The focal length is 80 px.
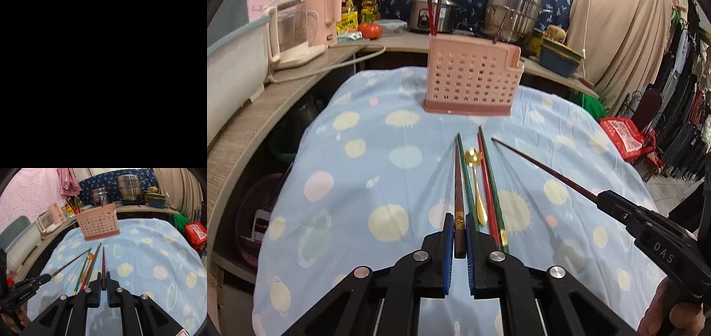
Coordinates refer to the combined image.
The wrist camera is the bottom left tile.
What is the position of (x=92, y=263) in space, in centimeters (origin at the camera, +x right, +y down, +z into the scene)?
(-4.1, 2.9, 27.6)

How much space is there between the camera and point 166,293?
13.3 cm

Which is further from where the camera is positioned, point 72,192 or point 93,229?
point 72,192

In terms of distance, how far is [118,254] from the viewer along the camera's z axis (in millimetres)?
278

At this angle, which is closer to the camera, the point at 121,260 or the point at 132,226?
the point at 121,260

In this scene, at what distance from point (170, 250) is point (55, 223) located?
2.960 ft

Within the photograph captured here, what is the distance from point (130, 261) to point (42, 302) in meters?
0.346

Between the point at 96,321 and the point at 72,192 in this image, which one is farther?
the point at 72,192

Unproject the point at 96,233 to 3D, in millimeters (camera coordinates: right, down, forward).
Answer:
(-36, -105, 376)

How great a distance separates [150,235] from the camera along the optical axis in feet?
0.990

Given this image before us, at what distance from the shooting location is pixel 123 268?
23.3 cm

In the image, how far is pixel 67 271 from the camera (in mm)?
282

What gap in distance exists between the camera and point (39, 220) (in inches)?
18.74

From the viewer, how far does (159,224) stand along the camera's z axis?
1.059 feet

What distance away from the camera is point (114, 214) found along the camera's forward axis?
0.311 meters

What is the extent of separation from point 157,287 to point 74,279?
9.88 inches

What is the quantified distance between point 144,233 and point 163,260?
0.175 meters
